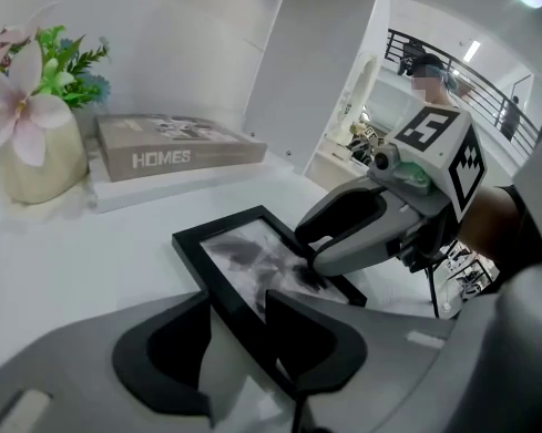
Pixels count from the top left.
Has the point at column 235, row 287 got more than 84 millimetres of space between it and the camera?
Yes
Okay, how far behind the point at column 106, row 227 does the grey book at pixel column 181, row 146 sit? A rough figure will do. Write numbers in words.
Sixty-eight millimetres
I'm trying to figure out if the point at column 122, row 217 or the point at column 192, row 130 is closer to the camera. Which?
The point at column 122, row 217
